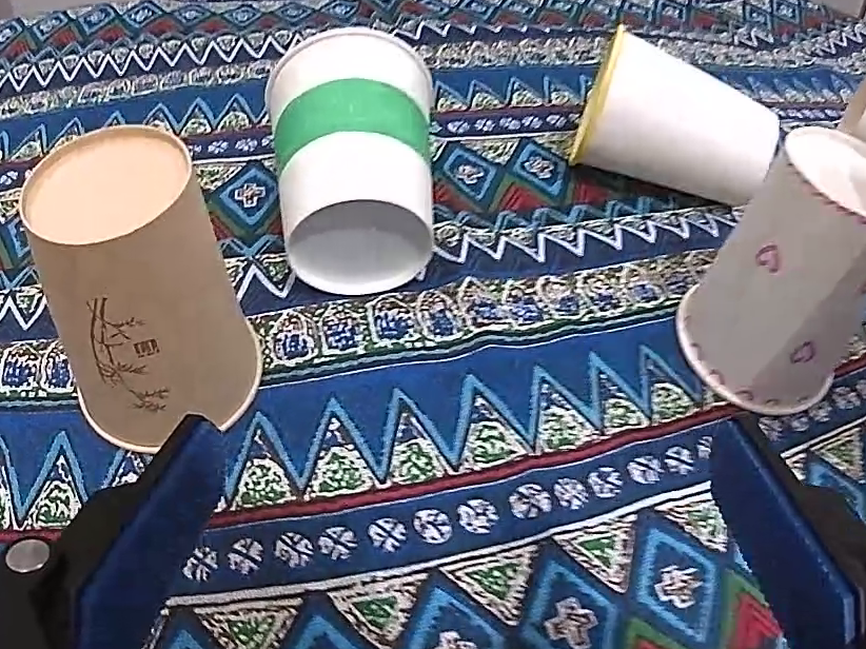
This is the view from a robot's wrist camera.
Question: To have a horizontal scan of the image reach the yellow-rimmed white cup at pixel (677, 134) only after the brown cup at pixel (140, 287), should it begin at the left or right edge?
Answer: left

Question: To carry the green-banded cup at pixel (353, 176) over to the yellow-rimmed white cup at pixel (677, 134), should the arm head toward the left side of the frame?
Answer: no

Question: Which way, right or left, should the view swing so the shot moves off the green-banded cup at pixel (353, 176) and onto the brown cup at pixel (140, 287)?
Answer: left

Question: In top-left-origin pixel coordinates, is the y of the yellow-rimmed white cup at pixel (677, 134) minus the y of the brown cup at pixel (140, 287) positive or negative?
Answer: negative

